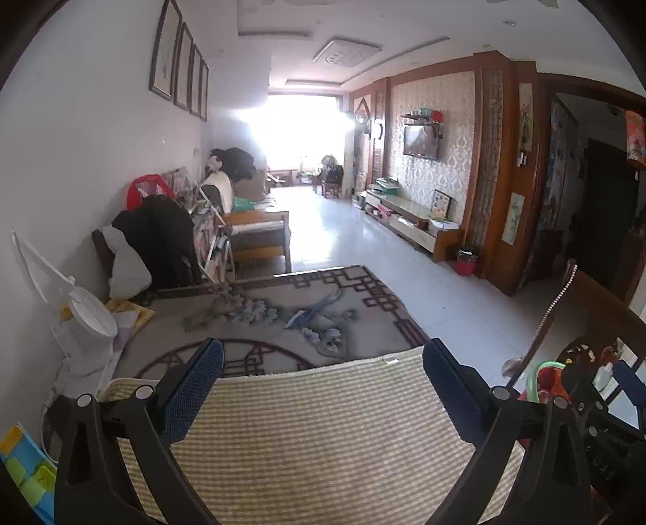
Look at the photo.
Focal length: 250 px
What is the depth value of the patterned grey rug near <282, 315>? approx. 568 mm
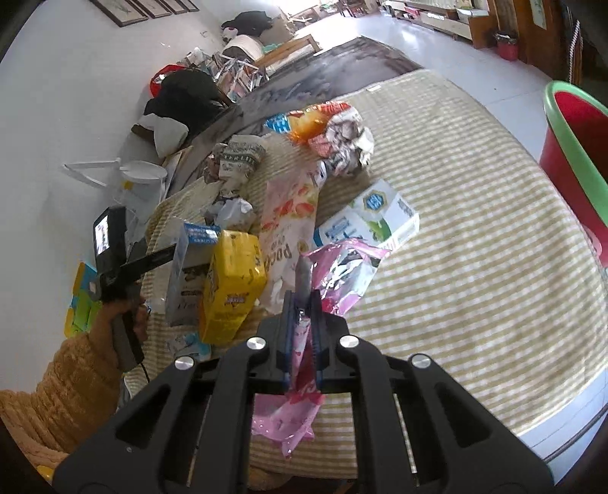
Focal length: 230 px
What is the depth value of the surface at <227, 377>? approx. 61 mm
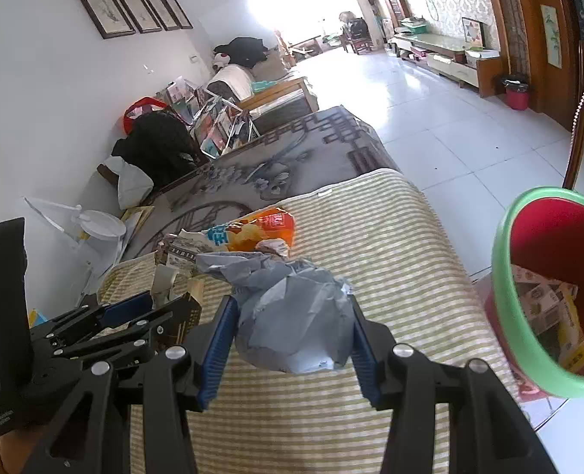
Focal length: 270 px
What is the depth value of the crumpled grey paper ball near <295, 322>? approx. 105 mm
